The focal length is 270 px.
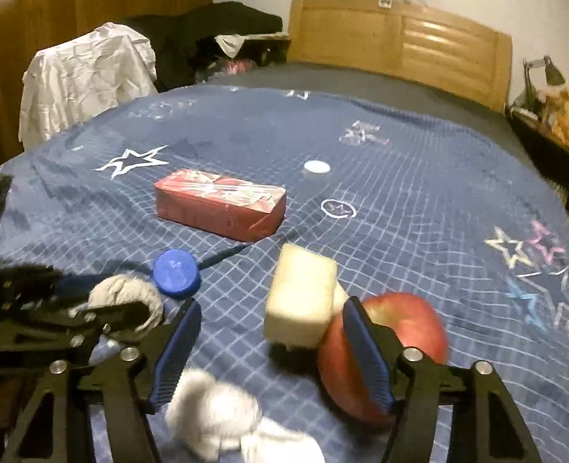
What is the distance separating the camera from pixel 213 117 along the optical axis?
0.59m

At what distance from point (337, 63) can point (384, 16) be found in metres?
0.48

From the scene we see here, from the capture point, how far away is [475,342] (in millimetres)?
153

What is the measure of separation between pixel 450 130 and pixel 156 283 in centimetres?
70.6

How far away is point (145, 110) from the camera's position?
2.244ft

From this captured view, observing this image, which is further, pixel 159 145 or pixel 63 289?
pixel 159 145

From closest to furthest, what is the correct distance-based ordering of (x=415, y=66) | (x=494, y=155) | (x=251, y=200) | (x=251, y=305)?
(x=251, y=305) → (x=251, y=200) → (x=494, y=155) → (x=415, y=66)

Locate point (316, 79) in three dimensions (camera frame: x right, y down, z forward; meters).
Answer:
(0.151, -0.689, 1.062)

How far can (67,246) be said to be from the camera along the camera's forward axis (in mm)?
219

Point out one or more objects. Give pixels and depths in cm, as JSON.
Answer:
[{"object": "sponge", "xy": [300, 297], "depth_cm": 12.4}]

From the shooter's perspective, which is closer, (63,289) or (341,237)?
(63,289)

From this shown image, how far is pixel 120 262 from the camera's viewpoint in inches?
8.22

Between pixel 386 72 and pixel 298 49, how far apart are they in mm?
645

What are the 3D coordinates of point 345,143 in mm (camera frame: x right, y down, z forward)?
(114, -162, 462)

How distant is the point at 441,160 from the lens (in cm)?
41.8

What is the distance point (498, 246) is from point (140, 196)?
44.1cm

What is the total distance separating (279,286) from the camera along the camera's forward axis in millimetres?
125

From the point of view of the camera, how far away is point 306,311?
12.0 centimetres
